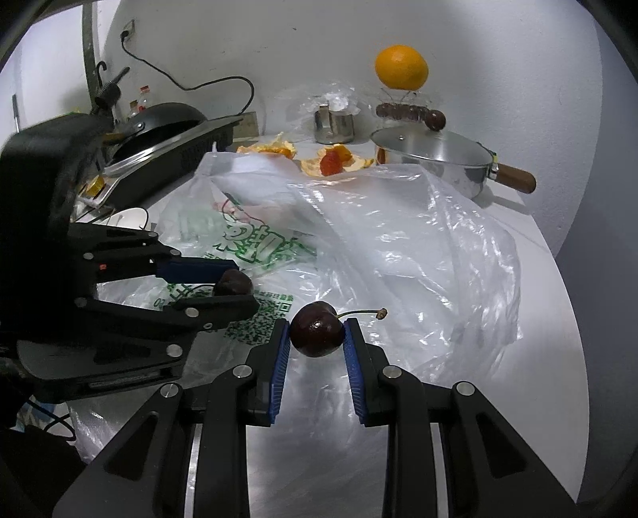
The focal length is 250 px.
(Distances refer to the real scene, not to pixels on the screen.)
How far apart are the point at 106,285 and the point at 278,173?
211 millimetres

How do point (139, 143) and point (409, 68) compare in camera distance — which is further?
point (139, 143)

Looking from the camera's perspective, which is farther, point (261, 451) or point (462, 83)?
point (462, 83)

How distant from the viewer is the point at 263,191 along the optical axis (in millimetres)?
179

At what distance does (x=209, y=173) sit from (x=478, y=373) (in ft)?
0.839

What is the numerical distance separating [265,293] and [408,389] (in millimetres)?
146

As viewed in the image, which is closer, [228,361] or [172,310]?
[172,310]

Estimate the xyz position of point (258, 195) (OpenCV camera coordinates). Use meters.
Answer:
(-0.044, -0.050, 0.181)

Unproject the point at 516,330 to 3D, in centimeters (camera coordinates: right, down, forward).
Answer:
(15.7, 5.6, 13.8)

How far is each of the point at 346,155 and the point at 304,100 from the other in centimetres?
33.8

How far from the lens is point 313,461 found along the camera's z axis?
0.101 m

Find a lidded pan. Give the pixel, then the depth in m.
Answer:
[435, 154], 0.250 m

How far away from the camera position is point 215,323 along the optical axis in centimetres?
12.7

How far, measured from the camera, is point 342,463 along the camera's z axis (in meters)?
0.099

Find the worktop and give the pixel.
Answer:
(550, 319)

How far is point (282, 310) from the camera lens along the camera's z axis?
18.1cm

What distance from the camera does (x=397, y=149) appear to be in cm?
25.5

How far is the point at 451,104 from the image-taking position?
40.4 cm

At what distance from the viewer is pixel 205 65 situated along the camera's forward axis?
0.514 meters
